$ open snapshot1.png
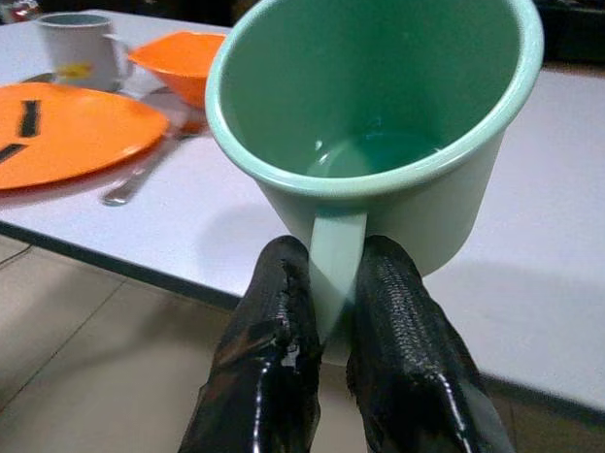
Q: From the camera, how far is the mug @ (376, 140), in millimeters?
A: 170
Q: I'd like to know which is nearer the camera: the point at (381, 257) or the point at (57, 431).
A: point at (381, 257)
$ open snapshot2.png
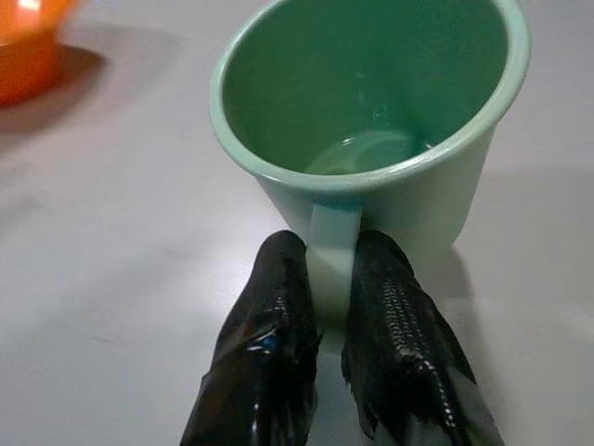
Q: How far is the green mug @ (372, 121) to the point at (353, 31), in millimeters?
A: 45
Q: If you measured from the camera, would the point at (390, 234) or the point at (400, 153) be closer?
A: point at (390, 234)
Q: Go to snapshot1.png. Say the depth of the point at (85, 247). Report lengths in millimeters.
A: 263
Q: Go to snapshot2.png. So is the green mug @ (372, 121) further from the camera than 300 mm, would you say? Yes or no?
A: No.
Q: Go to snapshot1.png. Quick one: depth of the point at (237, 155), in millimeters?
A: 93
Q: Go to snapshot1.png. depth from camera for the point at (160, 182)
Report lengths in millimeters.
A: 337
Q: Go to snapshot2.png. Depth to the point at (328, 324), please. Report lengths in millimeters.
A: 78
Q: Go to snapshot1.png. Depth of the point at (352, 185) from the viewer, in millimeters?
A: 78
